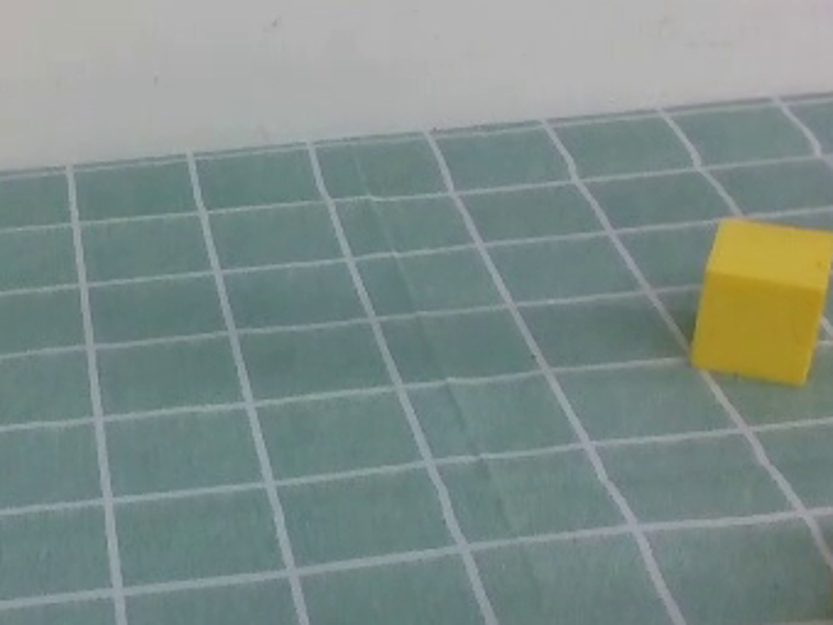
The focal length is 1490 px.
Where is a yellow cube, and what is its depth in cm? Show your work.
Location: (765, 285)
Edge pixels: (748, 375), (778, 226)
Size in the image = √((778 − 748)² + (375 − 226)²) = 152 px
Real size ≈ 4.9 cm
Distance from the camera = focal length × real size ÷ size in the image = 1490 × 4.9 ÷ 152 = 48.0 cm
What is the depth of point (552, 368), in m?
0.502
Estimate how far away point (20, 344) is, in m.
0.527
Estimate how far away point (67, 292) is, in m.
0.553
